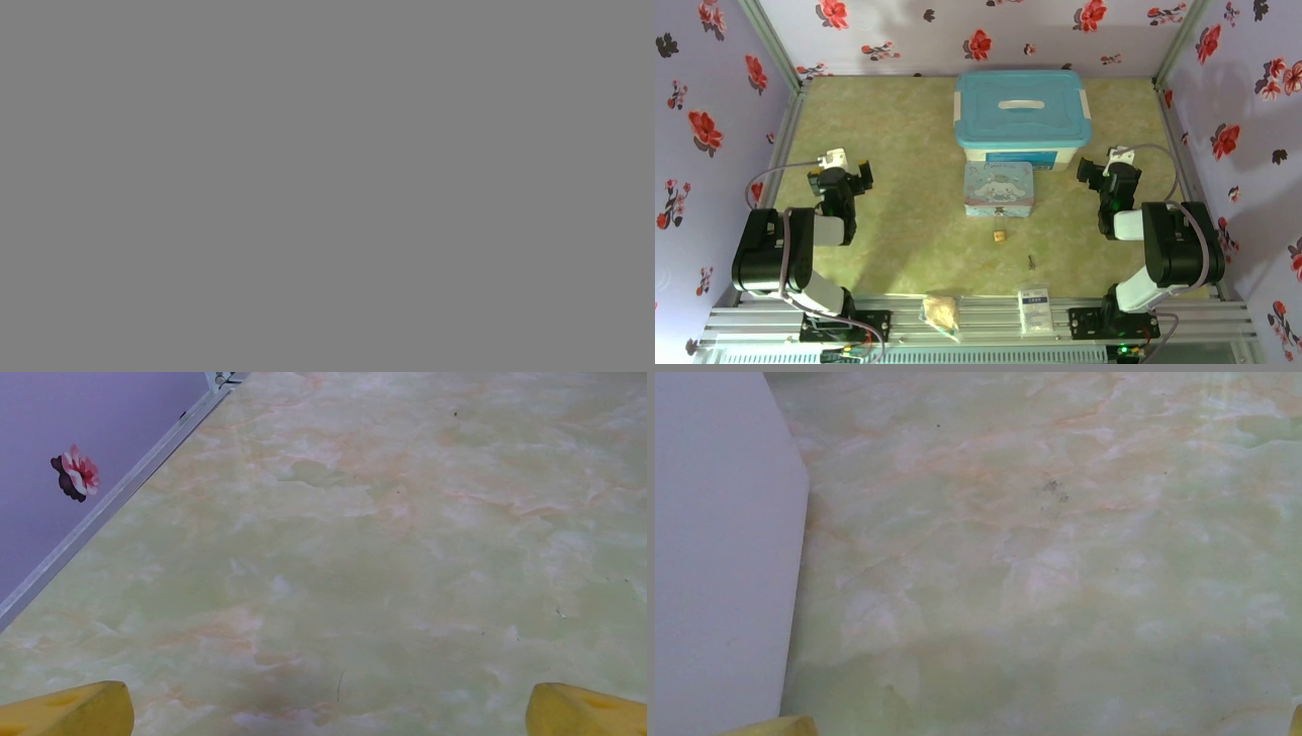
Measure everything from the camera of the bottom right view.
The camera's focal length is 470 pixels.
How far should I advance the hand so its fingertips are level with the storage box at (717,561) (cm)? Answer in JSON. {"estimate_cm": 6.0}
What vertical jog, in the gripper frame, puts the fingertips in line with the storage box at (717,561) (cm)? Answer in JSON. Use signs: + is up. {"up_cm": 0.9}
What is the lateral distance, with direction, from the gripper tips to the storage box at (717,561) (cm)? Answer in JSON. Count right as positive. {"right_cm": -10.3}
